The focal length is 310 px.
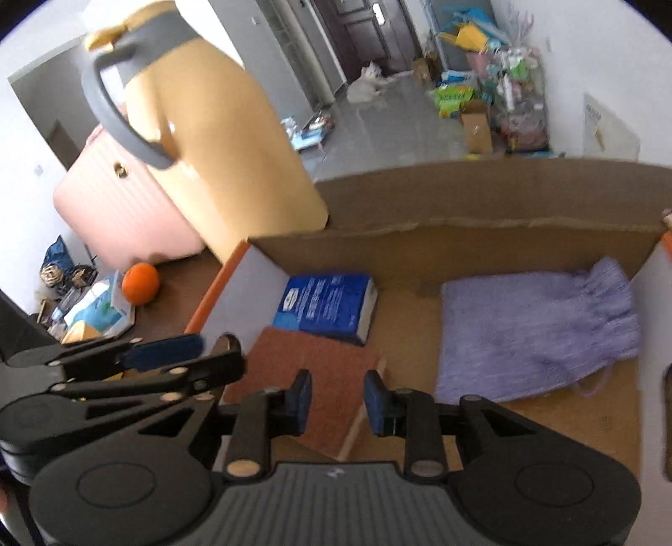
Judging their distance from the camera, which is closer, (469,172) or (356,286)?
(356,286)

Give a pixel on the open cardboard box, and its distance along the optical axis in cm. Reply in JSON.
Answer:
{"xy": [462, 235], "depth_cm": 18.8}

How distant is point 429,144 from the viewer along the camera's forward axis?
1.93 m

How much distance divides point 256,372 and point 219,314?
5.3 centimetres

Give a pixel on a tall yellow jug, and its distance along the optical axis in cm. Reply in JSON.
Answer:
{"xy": [218, 138], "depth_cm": 22.1}

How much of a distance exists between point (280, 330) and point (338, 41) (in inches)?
180.63

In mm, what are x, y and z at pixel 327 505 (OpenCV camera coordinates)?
(-2, 36, 47)

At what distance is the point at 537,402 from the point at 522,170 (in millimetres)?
263

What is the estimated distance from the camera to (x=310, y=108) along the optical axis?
9.617ft

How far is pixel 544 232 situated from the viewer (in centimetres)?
16.2

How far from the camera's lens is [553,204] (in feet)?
0.79

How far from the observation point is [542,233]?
163 mm

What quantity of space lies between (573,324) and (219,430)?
18.1cm

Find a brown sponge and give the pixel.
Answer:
(319,378)

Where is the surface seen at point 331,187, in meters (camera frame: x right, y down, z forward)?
(-0.007, -0.150, 0.391)

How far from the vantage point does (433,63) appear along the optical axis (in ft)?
8.49

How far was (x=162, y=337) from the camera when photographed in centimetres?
34.2

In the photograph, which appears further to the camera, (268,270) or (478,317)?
(268,270)

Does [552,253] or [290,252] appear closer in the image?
[552,253]

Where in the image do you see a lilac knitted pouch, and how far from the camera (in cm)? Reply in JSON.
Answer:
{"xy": [537, 332], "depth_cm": 14.8}

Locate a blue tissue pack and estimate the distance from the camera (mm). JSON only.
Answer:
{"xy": [327, 306], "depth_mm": 231}

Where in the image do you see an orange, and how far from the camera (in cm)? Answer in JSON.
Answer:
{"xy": [140, 282], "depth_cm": 38.6}

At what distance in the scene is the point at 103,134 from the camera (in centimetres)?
25.5
